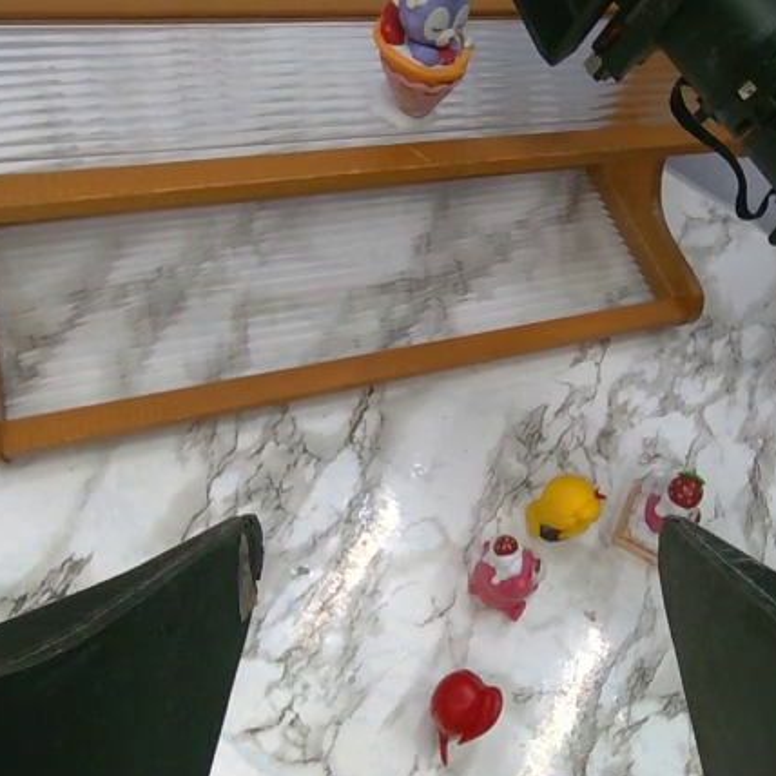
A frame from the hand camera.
Q1. Q: lateral offset of the yellow toy at (568, 506) from the end effector's fingertips. Measure in metres. Reply in plain English.
A1. The left/right displacement of the yellow toy at (568, 506) relative to the tool tip is 0.056 metres right.

Q2. In 3D, how far are the fingertips from the red toy at (465, 706)? Measure in metres. Reply in plain English.
A2. Right now, the red toy at (465, 706) is 0.250 metres from the gripper tips.

Q3. Please report the left/right offset of the pink toy at (508, 572) from the gripper. Measure in metres. Reply in plain English.
A3. To be in line with the pink toy at (508, 572), the fingertips should slide 0.018 metres right.

Q4. Estimate the camera's range to the pink toy at (508, 572). Measure in metres. Reply in plain English.
A4. Seen from the camera, the pink toy at (508, 572) lies at a depth of 0.397 metres.

Q5. Please report the distance between the lens and the yellow toy at (568, 506). Measure in metres. Reply in plain English.
A5. The yellow toy at (568, 506) is at a depth of 0.431 metres.

